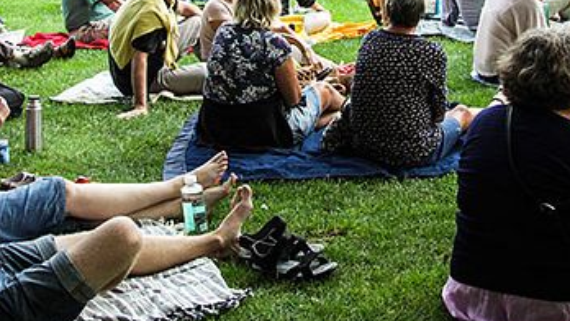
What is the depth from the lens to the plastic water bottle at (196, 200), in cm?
530.9
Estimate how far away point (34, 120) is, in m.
6.86
